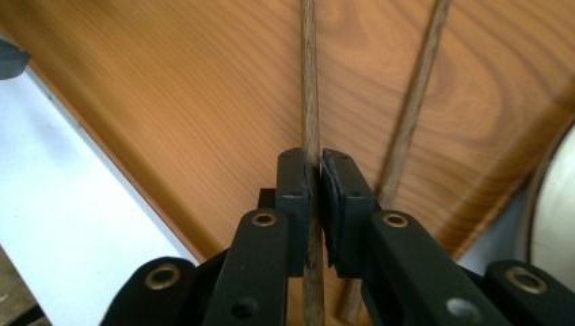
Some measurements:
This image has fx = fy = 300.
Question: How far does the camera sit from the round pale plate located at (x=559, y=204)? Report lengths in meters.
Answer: 0.112 m.

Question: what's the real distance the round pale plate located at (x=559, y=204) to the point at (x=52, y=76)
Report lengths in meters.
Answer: 0.228 m.

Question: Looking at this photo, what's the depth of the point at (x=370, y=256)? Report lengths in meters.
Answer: 0.073 m.

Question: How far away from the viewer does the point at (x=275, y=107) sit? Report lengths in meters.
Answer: 0.137 m.

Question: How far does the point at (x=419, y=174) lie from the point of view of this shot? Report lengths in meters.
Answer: 0.127 m.

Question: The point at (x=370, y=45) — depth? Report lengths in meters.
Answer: 0.142 m.

